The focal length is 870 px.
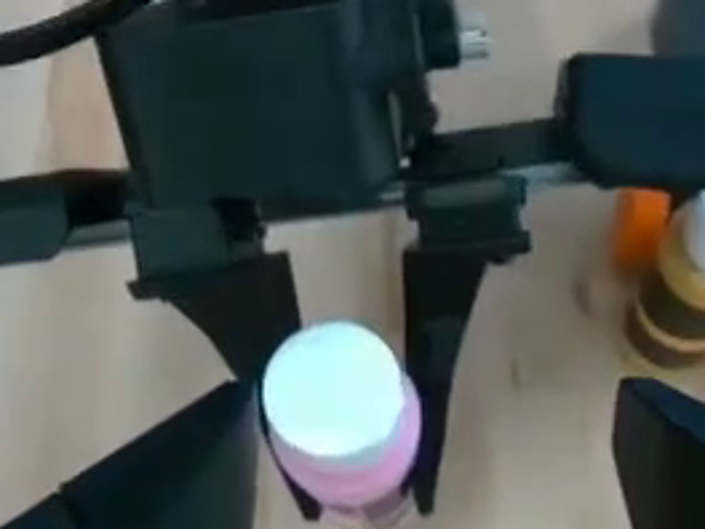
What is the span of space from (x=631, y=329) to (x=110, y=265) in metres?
0.197

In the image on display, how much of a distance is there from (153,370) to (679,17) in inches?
9.71

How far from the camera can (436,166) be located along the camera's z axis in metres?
0.206

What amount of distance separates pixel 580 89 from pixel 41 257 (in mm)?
131

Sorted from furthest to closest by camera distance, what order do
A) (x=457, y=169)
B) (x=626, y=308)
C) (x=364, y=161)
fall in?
(x=626, y=308) → (x=457, y=169) → (x=364, y=161)

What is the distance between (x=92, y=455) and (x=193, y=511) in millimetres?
248

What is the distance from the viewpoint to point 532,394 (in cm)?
30.7

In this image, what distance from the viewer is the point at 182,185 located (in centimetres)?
15.6

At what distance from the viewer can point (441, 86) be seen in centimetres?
36.9

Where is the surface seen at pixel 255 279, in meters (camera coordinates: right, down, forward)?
(-0.023, 0.004, 0.210)

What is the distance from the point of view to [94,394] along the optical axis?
318mm

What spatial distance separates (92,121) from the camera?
373 mm

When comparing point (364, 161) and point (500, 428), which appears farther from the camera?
point (500, 428)

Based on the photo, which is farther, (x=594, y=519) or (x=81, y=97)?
(x=81, y=97)

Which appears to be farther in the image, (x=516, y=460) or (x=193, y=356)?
(x=193, y=356)

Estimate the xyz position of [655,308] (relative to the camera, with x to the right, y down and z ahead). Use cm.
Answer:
(9.6, 1.4, 27.3)

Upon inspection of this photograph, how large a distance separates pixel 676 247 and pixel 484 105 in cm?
13.7

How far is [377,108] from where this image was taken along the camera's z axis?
0.486 feet

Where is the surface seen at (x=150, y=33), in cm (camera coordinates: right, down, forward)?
(-3.4, -3.8, 14.6)

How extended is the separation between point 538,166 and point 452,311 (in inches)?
1.56

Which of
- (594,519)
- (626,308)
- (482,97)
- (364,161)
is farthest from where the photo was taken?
(482,97)

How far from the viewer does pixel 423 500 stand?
0.223 m

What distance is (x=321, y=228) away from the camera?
34.3cm
